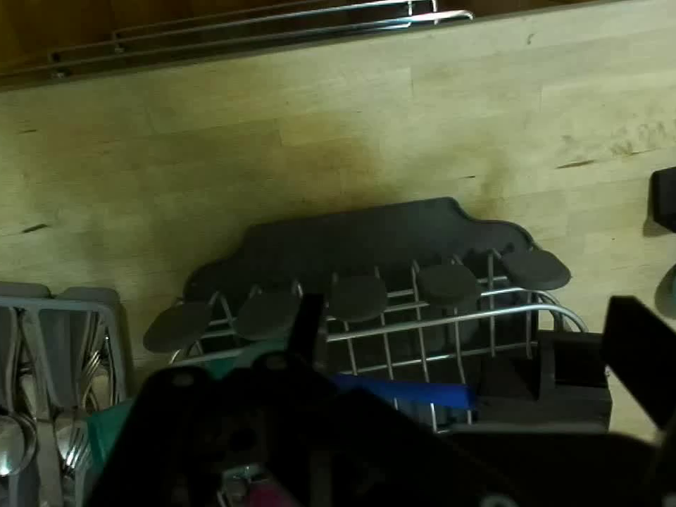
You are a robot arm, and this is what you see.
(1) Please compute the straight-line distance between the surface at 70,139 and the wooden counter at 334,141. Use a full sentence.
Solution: The straight-line distance between the surface at 70,139 and the wooden counter at 334,141 is 20.1 cm.
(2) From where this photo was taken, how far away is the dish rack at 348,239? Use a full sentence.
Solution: The distance between the lens and the dish rack at 348,239 is 43.2 cm.
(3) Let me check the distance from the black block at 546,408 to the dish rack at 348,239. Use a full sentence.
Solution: The straight-line distance between the black block at 546,408 and the dish rack at 348,239 is 19.8 cm.
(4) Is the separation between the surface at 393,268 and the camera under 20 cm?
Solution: No
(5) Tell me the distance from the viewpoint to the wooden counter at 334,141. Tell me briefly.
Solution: The wooden counter at 334,141 sits 40.8 cm from the camera.
